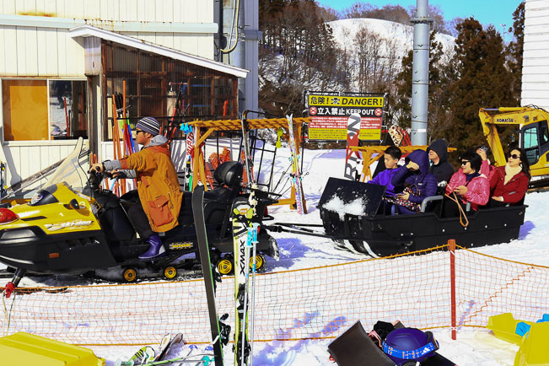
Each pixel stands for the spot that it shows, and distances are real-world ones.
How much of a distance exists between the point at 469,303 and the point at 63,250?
379 centimetres

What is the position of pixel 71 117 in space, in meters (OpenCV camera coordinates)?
(-3.77, -1.21, 12.82)

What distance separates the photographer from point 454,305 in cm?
523

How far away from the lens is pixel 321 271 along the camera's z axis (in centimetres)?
748

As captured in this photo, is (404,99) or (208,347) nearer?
(208,347)

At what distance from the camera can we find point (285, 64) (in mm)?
40785

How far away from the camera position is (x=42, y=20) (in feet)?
40.1

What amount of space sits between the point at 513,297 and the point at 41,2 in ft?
31.9

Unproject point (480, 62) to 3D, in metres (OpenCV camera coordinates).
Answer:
(8.79, -5.13, 29.24)

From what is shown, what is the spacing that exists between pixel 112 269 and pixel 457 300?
349 cm

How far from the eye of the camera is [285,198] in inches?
488

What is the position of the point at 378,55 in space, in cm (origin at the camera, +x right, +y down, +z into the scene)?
(739, -910, 4888)

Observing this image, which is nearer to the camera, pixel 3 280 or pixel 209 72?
pixel 3 280

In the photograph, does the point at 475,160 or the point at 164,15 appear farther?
the point at 164,15

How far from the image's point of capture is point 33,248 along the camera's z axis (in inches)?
250

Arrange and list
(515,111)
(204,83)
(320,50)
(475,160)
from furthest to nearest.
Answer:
(320,50) > (515,111) > (204,83) > (475,160)

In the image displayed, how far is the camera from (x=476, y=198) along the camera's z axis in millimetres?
8287

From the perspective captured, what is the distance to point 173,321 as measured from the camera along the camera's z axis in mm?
5762

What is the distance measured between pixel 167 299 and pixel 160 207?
3.10 feet

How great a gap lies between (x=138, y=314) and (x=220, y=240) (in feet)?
4.98

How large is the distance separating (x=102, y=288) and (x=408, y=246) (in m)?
3.49

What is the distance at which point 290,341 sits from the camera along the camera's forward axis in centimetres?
524

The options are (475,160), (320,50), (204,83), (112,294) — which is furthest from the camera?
(320,50)
